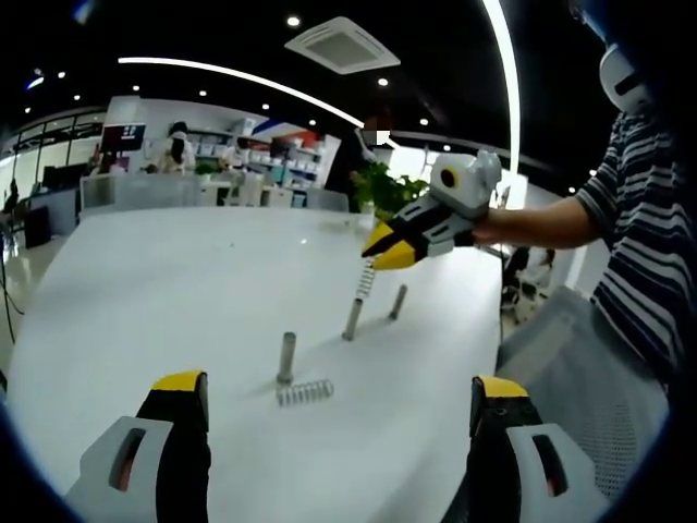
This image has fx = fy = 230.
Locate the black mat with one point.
No black mat in view, so I can't say.
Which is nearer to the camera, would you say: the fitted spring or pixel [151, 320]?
Pixel [151, 320] is closer.
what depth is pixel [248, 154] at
About 3994 millimetres.
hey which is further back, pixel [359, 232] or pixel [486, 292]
Pixel [359, 232], I'd say.
